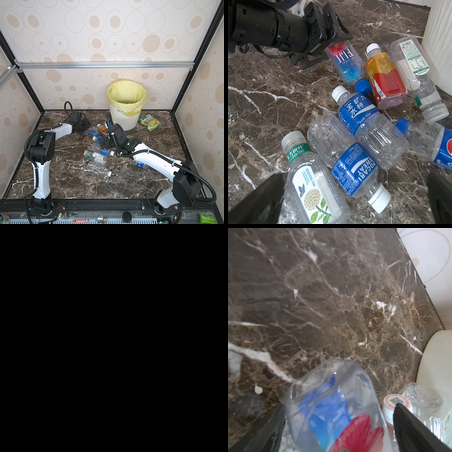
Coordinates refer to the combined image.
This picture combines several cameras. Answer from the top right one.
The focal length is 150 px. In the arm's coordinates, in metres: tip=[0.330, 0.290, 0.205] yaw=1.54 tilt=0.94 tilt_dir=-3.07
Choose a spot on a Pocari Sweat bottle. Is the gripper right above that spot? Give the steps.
Pocari Sweat bottle: pixel (355, 168)
Spot straight below the gripper: (366, 177)
Error right in the picture ≈ -0.015 m
Error up in the picture ≈ 0.012 m
Picture right, in the arm's axes = (cos(yaw), sin(yaw)) = (cos(1.54), sin(1.54)) = (0.031, 1.000)
Picture up, in the arm's axes = (-sin(yaw), cos(yaw)) = (-1.000, 0.031)
Move = error right · picture right + error up · picture up = -0.015 · (0.031, 1.000) + 0.012 · (-1.000, 0.031) = (-0.012, -0.015) m
New position = tip + move = (0.330, 0.290) + (-0.012, -0.015) = (0.318, 0.275) m
Length of the move = √((-0.012)² + (-0.015)²) = 0.019 m
Lined up (within 0.02 m)? 0.019 < 0.02, so yes
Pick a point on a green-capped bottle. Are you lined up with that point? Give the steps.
Green-capped bottle: pixel (313, 184)
Spot straight below the gripper: (366, 177)
Error right in the picture ≈ -0.076 m
Error up in the picture ≈ -0.008 m
Picture right, in the arm's axes = (cos(yaw), sin(yaw)) = (cos(1.54), sin(1.54)) = (0.031, 1.000)
Picture up, in the arm's axes = (-sin(yaw), cos(yaw)) = (-1.000, 0.031)
Move = error right · picture right + error up · picture up = -0.076 · (0.031, 1.000) + (-0.008) · (-1.000, 0.031) = (0.006, -0.076) m
New position = tip + move = (0.330, 0.290) + (0.006, -0.076) = (0.336, 0.214) m
Length of the move = √(0.006² + (-0.076)²) = 0.076 m
Lined up (within 0.02 m)? 0.076 ≥ 0.02, so no
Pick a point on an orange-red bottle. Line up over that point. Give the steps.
Orange-red bottle: pixel (386, 77)
Spot straight below the gripper: (366, 177)
Error right in the picture ≈ 0.044 m
Error up in the picture ≈ 0.152 m
Picture right, in the arm's axes = (cos(yaw), sin(yaw)) = (cos(1.54), sin(1.54)) = (0.031, 1.000)
Picture up, in the arm's axes = (-sin(yaw), cos(yaw)) = (-1.000, 0.031)
Move = error right · picture right + error up · picture up = 0.044 · (0.031, 1.000) + 0.152 · (-1.000, 0.031) = (-0.151, 0.049) m
New position = tip + move = (0.330, 0.290) + (-0.151, 0.049) = (0.179, 0.339) m
Length of the move = √((-0.151)² + 0.049²) = 0.159 m
Lined up before moving (within 0.02 m)? 0.159 ≥ 0.02, so no
